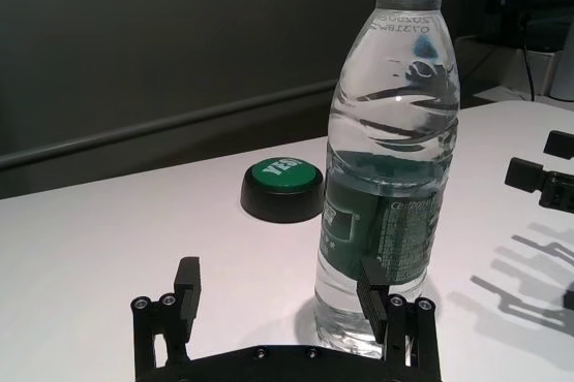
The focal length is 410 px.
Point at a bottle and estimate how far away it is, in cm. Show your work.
Pixel: (393, 161)
Endpoints: (328, 141), (452, 154)
Span in pixels = √((452 − 328)² + (154 − 141)²) = 125 px
Physical span ≈ 5.7 cm
Depth = focal length × physical span ÷ span in pixels = 410 × 5.7 ÷ 125 = 18.7 cm
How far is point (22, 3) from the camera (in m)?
0.60
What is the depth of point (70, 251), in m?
0.37
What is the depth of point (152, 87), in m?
0.77
